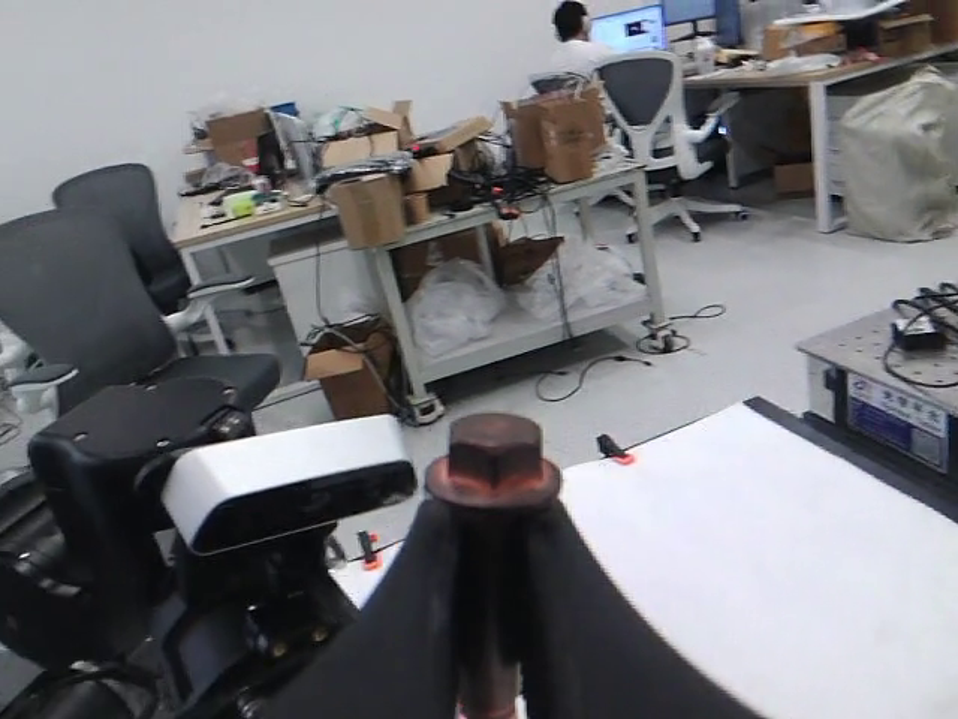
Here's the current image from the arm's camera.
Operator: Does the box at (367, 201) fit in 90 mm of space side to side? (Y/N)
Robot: N
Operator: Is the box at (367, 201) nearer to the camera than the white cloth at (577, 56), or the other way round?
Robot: Going with the box.
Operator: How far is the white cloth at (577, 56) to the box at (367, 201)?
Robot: Looks like 1972 mm.
